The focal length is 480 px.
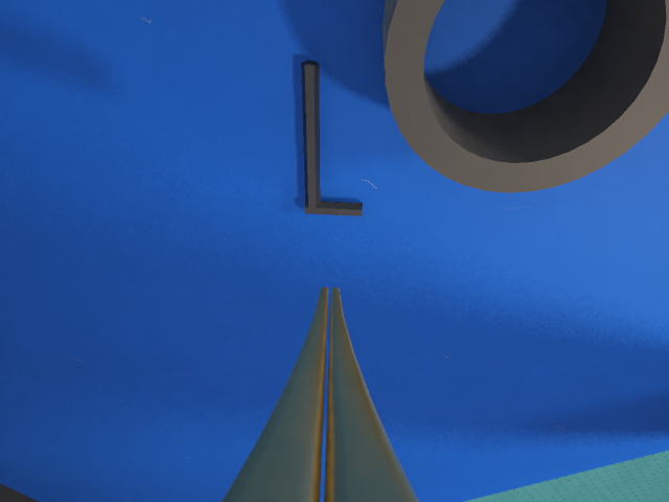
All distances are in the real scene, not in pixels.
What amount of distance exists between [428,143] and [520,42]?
2.63 inches

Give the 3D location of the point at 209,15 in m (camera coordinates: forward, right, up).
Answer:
(0.203, -0.053, 0.099)

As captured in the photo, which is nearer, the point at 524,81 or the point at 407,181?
the point at 524,81

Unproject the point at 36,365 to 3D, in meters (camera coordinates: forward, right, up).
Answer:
(0.362, -0.225, -0.086)

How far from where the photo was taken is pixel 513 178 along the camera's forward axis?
0.187 meters

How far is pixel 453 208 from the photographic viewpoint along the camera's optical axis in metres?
0.254

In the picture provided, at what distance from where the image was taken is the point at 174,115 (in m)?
0.232

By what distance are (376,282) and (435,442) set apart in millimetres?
181

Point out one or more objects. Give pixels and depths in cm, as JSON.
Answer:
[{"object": "hex key", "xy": [314, 149], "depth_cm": 23.0}]

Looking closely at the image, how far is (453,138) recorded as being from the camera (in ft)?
0.596

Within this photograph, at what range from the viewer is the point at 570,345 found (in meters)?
0.312

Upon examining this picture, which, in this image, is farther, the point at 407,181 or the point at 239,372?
the point at 239,372

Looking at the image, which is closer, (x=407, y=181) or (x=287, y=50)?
(x=287, y=50)

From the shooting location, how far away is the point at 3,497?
48.7 centimetres

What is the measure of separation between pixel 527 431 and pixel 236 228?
0.276 metres

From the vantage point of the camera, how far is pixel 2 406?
1.312ft

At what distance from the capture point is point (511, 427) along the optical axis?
37.2 centimetres

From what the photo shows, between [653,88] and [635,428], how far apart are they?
29.9 cm
